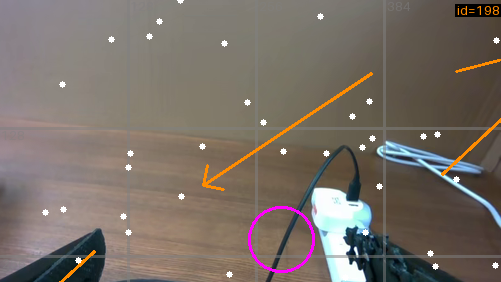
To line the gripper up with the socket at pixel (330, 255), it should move eleven centimetres to the right and eighteen centimetres down.
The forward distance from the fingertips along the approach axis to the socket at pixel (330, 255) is seventeen centimetres.
